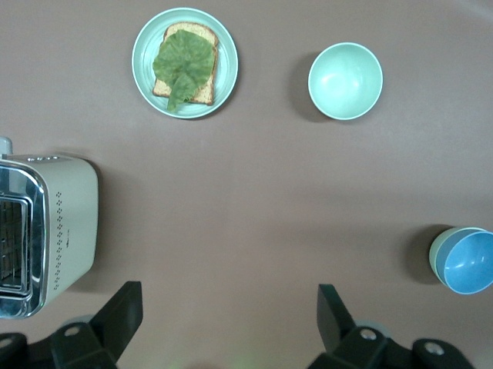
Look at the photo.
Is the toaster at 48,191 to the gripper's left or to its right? Left, I think.
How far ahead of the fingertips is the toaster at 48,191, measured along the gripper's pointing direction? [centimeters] Approx. 28.6 centimeters.
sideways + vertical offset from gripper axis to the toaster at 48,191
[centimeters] Shift 29.2 centimeters left and 3.1 centimeters up.
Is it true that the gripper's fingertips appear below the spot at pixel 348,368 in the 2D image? No.
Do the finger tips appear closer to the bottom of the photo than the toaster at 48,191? Yes.
